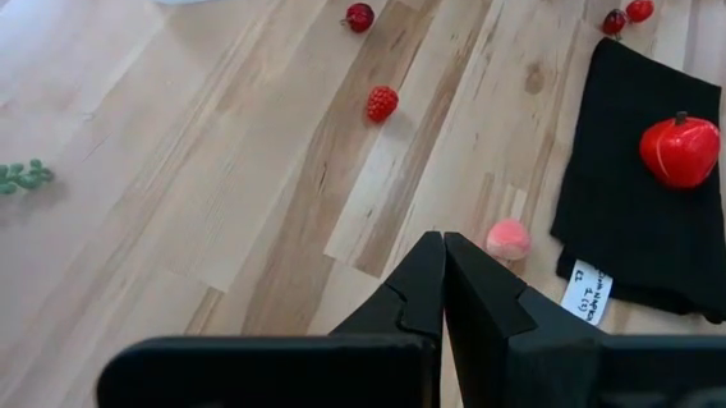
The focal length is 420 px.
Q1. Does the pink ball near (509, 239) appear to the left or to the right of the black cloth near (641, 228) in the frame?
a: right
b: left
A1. b

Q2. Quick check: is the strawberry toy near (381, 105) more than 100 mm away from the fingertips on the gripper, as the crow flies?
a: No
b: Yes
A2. b

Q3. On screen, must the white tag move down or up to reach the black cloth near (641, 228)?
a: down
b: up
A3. b

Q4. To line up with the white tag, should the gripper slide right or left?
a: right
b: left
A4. a

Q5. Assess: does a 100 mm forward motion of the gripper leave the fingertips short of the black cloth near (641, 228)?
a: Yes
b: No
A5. a

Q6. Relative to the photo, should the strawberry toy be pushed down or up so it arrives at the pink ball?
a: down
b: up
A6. a

